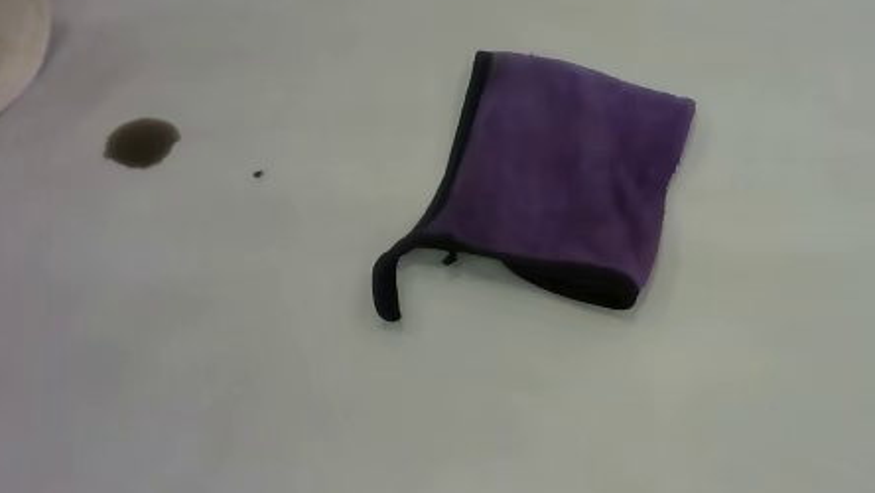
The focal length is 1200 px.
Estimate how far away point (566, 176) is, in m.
0.569
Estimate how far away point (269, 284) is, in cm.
54.2
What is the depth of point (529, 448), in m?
0.505
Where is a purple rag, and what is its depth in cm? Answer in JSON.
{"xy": [564, 160], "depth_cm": 57.4}
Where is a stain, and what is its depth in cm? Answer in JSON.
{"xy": [138, 144], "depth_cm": 57.9}
